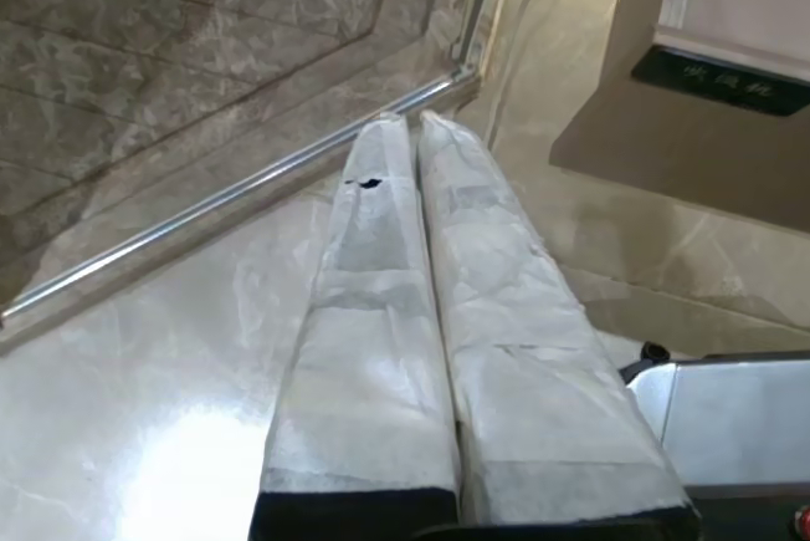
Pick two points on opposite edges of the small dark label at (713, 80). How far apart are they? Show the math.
Actual size ≈ 10.2 cm
Opposite edges: (639, 62), (809, 104)
Size in pixels = sqrt((809 - 639)^2 + (104 - 62)^2) = 175 px
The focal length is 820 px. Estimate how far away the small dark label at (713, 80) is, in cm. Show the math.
Depth = focal length * actual size / size in pixels = 820 * 10.2 / 175 = 47.8 cm
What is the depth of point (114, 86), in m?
0.862
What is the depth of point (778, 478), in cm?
58.0
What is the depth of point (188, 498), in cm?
76.5
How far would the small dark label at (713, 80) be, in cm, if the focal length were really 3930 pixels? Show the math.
Depth = focal length * actual size / size in pixels = 3930 * 10.2 / 175 = 229.1 cm
